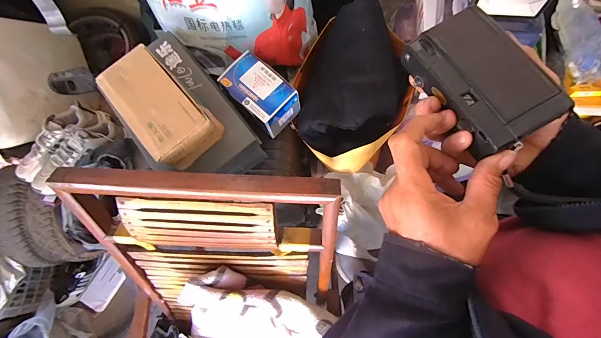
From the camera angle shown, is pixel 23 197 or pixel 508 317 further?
pixel 23 197

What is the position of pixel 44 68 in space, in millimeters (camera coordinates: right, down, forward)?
(-693, -271, 806)

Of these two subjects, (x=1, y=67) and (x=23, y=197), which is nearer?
(x=1, y=67)

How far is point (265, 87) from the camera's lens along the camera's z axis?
55.9cm

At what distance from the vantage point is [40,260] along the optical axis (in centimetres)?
88.1

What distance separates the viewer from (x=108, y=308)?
1.059 metres

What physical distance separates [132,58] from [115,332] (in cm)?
102.3

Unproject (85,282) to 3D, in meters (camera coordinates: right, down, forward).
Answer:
(-0.745, 0.393, 1.030)

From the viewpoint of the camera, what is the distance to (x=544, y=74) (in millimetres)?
245

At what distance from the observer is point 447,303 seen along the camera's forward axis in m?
0.222

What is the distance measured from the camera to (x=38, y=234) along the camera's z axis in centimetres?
82.0

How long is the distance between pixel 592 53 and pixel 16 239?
1418mm

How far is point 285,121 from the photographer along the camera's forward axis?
601 millimetres

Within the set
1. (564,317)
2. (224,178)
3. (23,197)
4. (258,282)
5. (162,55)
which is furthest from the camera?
(23,197)

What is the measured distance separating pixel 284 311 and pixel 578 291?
1.722 feet

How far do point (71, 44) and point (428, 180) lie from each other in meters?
1.092

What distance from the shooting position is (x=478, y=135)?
243 millimetres

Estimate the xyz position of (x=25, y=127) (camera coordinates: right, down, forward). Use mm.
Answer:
(-696, -104, 753)

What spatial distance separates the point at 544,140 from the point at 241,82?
0.465 metres

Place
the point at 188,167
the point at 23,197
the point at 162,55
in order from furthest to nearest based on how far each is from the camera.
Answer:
the point at 23,197, the point at 162,55, the point at 188,167

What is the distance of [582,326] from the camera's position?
0.183 meters

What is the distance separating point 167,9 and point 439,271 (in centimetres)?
62.8

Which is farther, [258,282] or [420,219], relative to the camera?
[258,282]
